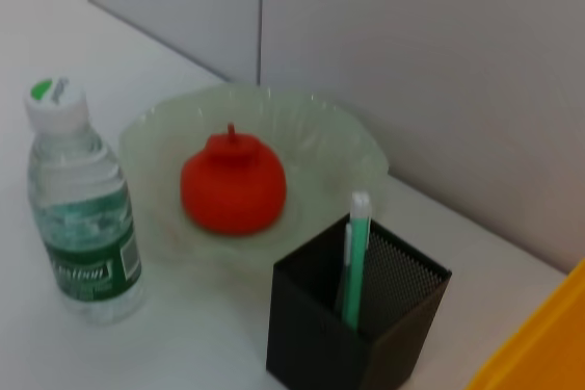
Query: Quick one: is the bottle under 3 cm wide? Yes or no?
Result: No.
